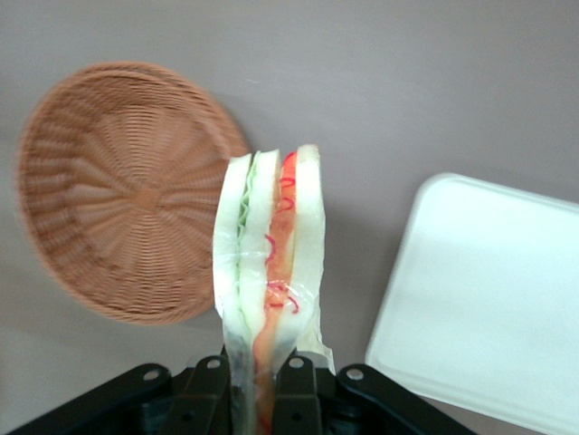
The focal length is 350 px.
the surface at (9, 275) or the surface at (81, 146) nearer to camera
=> The surface at (81, 146)
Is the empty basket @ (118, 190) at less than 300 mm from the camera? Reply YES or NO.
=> NO
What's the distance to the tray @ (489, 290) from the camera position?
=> About 404 mm
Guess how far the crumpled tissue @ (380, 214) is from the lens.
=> I'd need a view that shows the crumpled tissue, and this one doesn't.
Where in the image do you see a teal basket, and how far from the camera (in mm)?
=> This photo doesn't show any teal basket.
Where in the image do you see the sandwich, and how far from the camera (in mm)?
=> (270, 244), 139 mm
